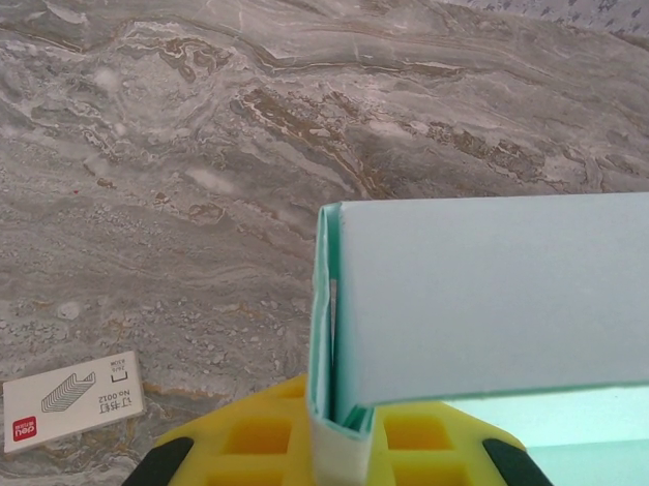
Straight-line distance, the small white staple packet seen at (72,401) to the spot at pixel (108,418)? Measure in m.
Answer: 0.018
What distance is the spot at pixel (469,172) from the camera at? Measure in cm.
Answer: 34.5
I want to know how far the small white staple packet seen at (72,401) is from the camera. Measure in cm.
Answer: 18.7
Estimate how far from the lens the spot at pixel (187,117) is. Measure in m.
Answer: 0.295
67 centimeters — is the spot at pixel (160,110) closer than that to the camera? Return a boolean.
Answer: True
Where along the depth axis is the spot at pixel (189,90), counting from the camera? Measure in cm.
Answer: 30.7
